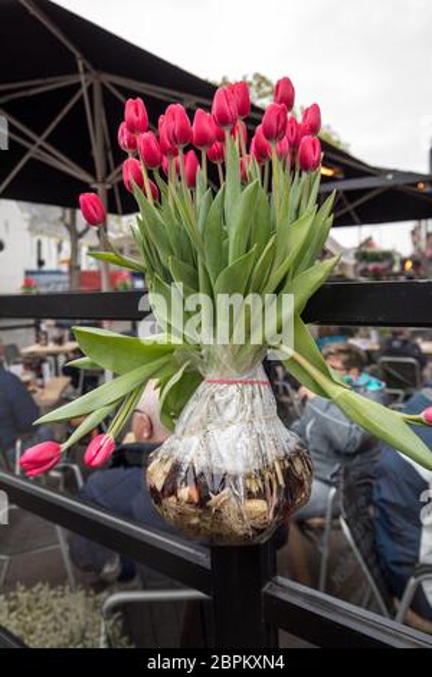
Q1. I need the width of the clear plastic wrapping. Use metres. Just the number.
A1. 0.24

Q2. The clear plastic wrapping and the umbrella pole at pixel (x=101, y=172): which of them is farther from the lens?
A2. umbrella pole

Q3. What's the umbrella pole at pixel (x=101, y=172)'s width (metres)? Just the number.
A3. 0.05

